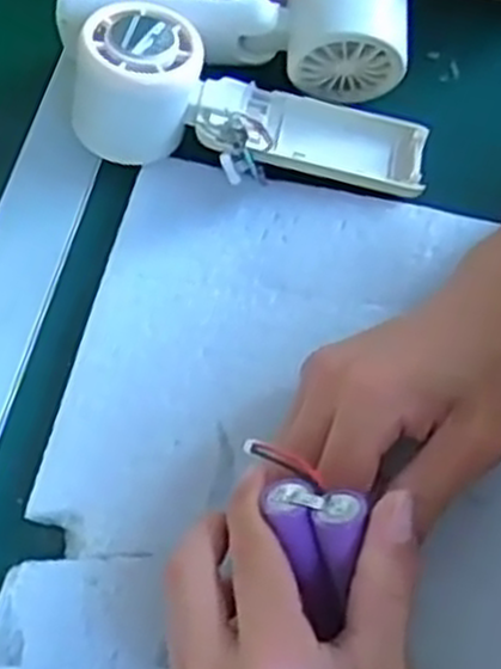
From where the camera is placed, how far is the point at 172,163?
44.1 centimetres

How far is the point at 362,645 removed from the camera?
30.0 centimetres

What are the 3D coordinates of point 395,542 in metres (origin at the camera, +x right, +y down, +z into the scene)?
(0.043, 0.062, 0.298)

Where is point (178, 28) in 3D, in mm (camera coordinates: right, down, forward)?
(-32, -138, 414)

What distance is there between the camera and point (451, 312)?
359 millimetres

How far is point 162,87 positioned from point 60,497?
17.7 cm

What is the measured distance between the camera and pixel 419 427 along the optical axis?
1.111 feet

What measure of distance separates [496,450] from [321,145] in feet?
0.580

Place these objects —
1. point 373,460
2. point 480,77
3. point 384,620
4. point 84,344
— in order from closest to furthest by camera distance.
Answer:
point 384,620, point 373,460, point 84,344, point 480,77

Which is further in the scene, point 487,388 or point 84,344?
point 84,344

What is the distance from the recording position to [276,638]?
0.949ft

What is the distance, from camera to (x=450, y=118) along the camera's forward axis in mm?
464

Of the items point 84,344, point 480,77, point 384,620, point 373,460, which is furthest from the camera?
point 480,77

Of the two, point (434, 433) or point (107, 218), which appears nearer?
point (434, 433)

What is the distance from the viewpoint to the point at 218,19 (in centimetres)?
43.6

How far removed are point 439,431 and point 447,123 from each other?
0.187 meters

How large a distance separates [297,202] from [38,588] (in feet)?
0.654

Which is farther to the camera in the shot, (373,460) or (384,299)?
(384,299)

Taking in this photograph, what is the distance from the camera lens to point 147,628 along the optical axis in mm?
364

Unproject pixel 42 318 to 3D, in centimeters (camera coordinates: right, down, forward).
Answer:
(-9.2, -0.7, 41.4)

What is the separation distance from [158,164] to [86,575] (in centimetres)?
18.8

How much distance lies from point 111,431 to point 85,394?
0.020 m

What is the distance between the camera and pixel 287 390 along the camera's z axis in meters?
0.400
